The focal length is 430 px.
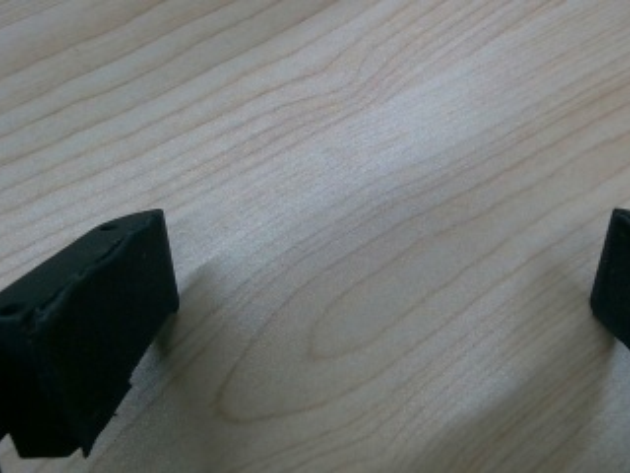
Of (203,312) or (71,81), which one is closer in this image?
(203,312)

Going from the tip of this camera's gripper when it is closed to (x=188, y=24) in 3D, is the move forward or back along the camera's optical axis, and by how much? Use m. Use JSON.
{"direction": "forward", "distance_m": 0.019}

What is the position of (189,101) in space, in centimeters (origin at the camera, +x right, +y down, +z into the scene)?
(-3.4, -3.7, 11.9)

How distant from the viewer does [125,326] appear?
0.071 m

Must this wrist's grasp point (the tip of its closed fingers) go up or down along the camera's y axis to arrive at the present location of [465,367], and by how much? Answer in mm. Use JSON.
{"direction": "down", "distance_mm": 21}

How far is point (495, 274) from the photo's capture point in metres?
0.094

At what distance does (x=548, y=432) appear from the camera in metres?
0.081

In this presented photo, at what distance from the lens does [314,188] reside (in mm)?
106

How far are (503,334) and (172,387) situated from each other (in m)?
0.071

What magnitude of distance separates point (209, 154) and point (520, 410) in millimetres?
94

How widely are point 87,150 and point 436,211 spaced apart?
90 millimetres

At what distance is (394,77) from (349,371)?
0.262ft

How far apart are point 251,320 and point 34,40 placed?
0.355 feet

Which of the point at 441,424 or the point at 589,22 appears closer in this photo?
the point at 441,424

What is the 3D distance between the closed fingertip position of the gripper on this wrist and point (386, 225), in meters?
0.014

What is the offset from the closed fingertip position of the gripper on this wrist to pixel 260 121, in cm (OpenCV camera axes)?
(-3.5, -3.7, 0.4)

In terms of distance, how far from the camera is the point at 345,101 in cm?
11.6

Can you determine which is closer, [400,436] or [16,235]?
[400,436]

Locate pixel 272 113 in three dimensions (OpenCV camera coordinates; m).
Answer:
(-0.011, -0.033, 0.116)

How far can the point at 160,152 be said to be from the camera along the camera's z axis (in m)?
0.114

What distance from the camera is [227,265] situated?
101 millimetres

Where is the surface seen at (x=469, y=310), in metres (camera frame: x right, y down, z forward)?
(0.034, 0.016, 0.092)

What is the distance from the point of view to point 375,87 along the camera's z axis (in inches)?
4.61

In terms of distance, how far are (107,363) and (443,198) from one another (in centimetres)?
7.8

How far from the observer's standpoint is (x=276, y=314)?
0.095m
